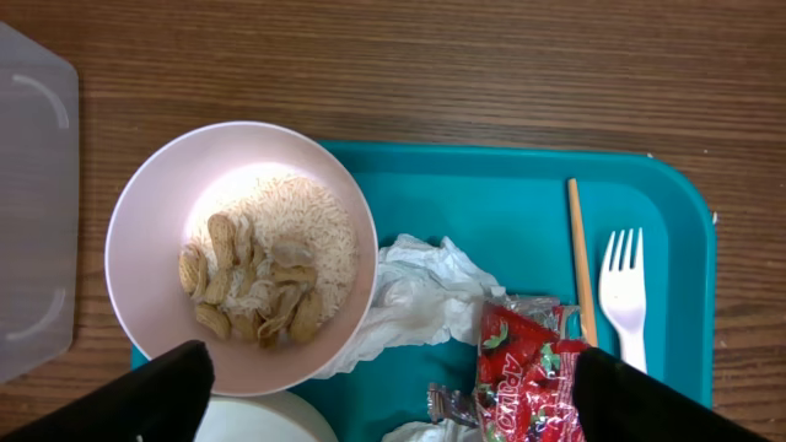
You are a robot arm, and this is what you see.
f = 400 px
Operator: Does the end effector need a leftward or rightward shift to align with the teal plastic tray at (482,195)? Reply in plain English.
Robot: In the photo, the teal plastic tray at (482,195) is found to the right of the gripper.
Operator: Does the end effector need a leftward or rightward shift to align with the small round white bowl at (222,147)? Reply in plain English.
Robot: In the photo, the small round white bowl at (222,147) is found to the left of the gripper.
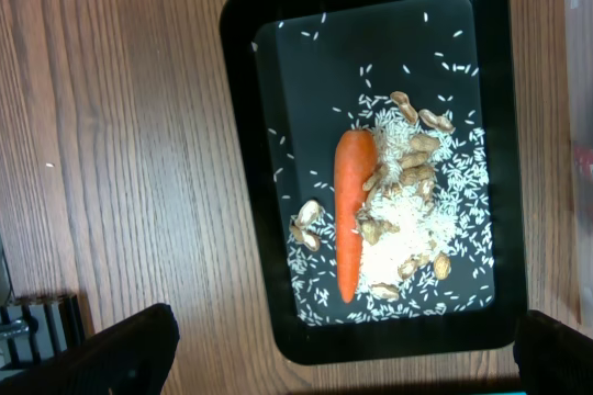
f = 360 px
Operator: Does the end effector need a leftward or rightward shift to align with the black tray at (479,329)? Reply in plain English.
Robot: In the photo, the black tray at (479,329) is found to the right of the gripper.
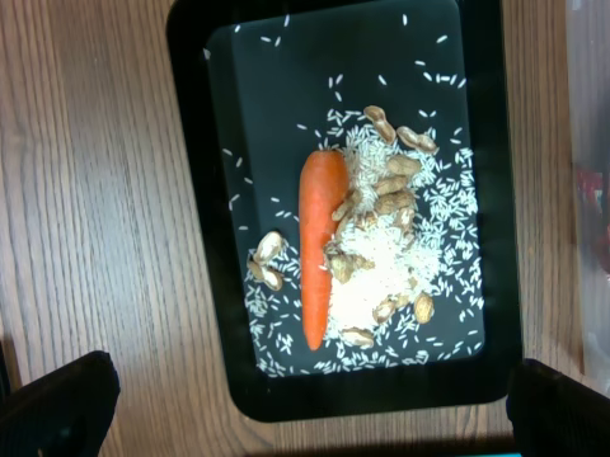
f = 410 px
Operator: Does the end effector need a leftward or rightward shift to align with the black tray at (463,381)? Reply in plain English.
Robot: In the photo, the black tray at (463,381) is found to the right of the gripper.
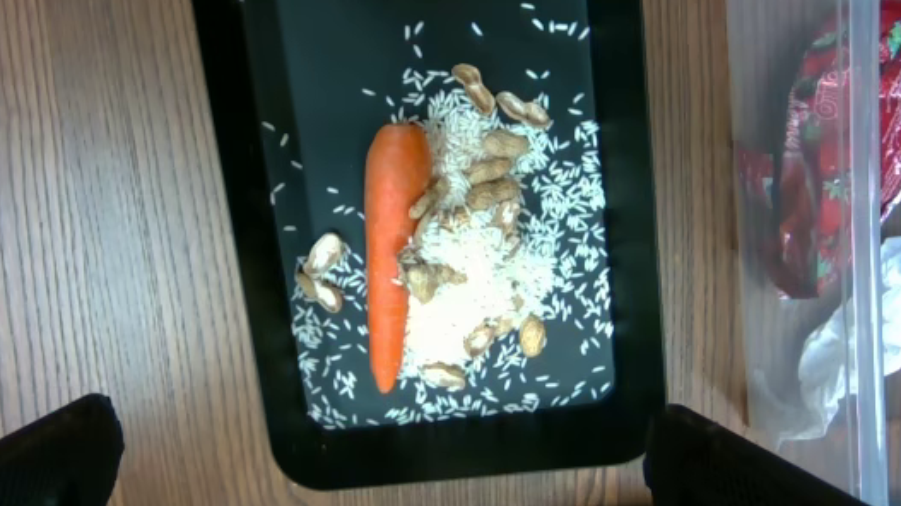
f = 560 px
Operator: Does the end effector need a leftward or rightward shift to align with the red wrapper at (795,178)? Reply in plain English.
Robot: In the photo, the red wrapper at (795,178) is found to the right of the gripper.
